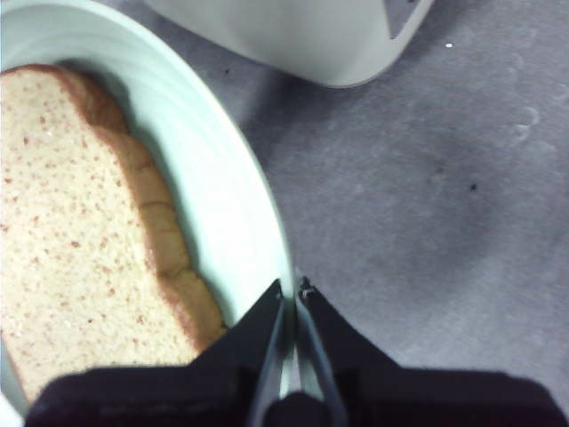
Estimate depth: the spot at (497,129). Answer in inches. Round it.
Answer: 11 inches
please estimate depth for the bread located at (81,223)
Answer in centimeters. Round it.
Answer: 17 centimeters
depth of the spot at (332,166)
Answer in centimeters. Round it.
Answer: 30 centimeters
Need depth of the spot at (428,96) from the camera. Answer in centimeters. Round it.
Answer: 29 centimeters
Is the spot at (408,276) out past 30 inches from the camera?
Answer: nope
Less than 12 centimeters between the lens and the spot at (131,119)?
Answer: nope
